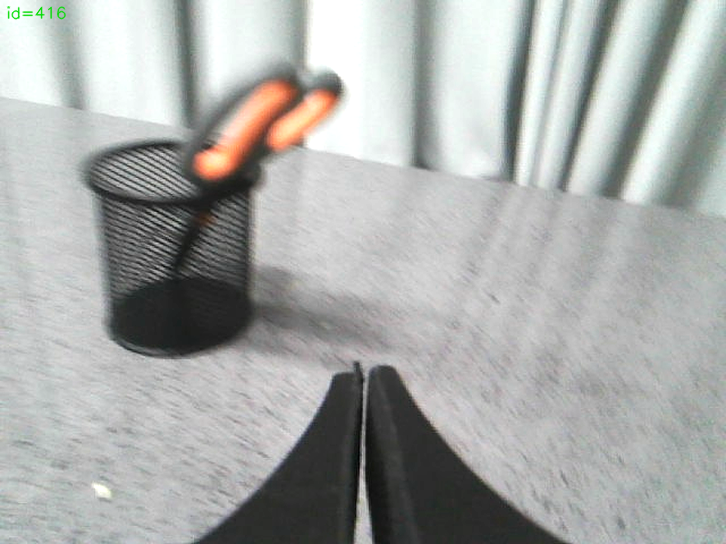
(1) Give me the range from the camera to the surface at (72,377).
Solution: 28.2 cm
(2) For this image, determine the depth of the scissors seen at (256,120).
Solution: 23.5 cm
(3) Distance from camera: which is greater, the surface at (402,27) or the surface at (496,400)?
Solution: the surface at (402,27)
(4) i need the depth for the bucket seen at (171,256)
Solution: 27.4 cm
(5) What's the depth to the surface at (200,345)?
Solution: 30.4 cm
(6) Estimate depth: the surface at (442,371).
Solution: 31.3 cm
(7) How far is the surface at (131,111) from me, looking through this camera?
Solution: 68.3 cm
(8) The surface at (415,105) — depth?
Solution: 62.6 cm
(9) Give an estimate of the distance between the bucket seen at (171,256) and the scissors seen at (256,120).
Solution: 8.5 cm
